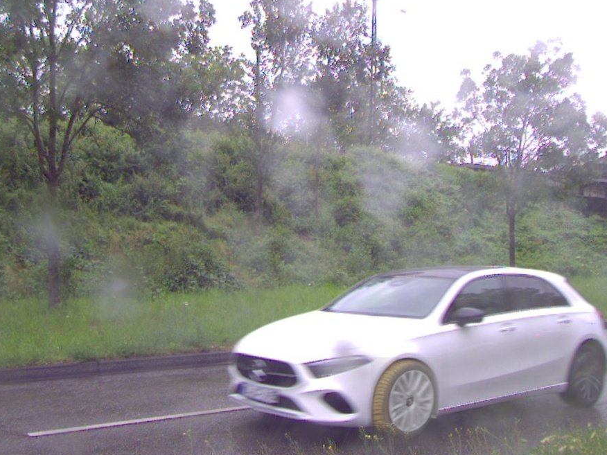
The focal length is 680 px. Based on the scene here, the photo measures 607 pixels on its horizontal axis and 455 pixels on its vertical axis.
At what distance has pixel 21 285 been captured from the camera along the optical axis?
15.0 meters

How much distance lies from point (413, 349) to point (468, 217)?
2634 cm

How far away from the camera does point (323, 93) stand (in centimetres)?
2623

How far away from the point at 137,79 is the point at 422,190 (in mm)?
22557

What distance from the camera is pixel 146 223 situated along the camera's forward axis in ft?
65.4

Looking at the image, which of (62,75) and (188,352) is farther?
(62,75)

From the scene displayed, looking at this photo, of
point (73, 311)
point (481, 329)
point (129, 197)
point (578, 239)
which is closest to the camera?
point (481, 329)

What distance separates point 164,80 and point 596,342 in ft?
23.6

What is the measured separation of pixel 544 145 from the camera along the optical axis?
20432 millimetres

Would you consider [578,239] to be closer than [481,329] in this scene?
No

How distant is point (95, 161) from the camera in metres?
22.3

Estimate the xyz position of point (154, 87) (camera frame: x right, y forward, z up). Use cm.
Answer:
(-263, 1181, 238)

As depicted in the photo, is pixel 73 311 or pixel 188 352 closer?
pixel 188 352

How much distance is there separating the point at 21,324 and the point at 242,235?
1132 centimetres

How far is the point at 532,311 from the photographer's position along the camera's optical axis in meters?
7.26

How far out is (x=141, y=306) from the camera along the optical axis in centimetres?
1396

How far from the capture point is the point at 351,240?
23.7 metres

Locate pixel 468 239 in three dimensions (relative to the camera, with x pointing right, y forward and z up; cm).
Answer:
(635, 2832, -45)

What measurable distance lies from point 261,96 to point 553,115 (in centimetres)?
925

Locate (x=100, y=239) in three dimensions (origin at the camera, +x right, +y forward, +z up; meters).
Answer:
(-5.85, 18.95, -0.31)

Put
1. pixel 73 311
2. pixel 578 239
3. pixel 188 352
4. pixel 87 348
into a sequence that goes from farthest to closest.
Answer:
pixel 578 239, pixel 73 311, pixel 188 352, pixel 87 348

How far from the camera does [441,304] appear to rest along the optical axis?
21.9ft

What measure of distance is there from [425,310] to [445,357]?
0.59 m
